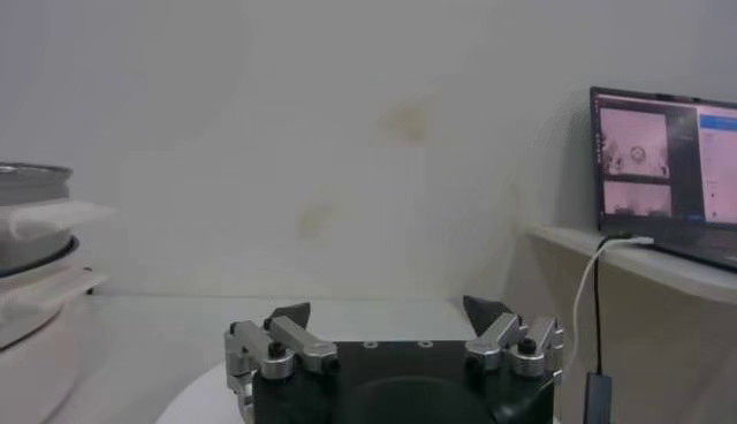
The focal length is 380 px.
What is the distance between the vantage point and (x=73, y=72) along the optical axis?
0.565 metres

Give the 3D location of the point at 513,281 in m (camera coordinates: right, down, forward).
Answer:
(0.261, 0.121, 0.711)

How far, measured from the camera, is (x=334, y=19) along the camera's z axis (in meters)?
0.595

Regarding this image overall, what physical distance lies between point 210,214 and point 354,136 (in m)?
0.264

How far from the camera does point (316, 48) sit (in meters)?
0.597

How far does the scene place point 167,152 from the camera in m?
0.590

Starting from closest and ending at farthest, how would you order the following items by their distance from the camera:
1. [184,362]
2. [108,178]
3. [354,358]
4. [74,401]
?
[354,358], [74,401], [184,362], [108,178]

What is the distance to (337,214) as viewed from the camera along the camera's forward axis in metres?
0.640

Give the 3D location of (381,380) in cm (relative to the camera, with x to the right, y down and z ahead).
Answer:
(0.3, 6.0, 13.8)

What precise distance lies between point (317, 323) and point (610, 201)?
1.680 feet

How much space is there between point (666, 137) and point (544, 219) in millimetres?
247

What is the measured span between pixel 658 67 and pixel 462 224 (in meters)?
0.462

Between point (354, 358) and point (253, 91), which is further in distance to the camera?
point (253, 91)

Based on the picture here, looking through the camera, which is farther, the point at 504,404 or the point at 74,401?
the point at 74,401

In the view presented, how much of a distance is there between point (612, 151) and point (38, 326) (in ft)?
2.571

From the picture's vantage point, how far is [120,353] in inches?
17.47

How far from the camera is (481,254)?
0.692 metres

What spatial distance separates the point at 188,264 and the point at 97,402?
0.909 ft

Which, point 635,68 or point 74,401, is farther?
point 635,68

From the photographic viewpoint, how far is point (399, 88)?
2.049 feet

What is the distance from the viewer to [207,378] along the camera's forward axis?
0.373 meters

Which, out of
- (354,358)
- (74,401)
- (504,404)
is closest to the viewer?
(504,404)

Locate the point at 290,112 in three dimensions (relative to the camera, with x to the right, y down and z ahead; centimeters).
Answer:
(-13.0, -16.5, 60.6)
